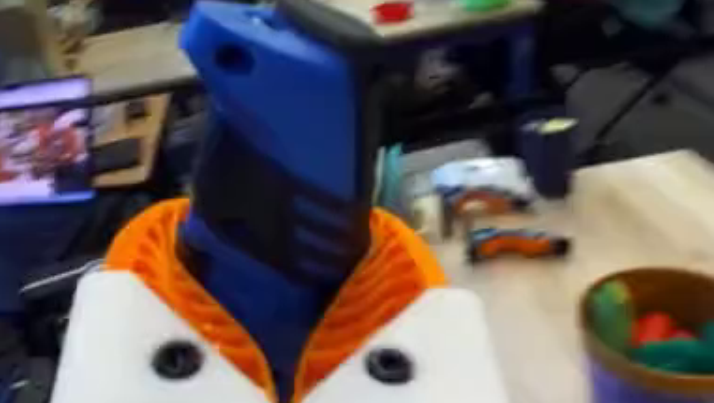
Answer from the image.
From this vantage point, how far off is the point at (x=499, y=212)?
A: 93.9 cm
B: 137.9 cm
A
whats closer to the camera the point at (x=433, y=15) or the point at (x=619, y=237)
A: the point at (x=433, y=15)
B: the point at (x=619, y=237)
B
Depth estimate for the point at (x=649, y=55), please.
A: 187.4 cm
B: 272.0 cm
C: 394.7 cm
B
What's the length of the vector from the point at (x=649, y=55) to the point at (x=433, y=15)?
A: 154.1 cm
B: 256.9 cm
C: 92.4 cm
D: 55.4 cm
C
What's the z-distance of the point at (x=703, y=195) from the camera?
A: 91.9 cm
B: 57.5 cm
A
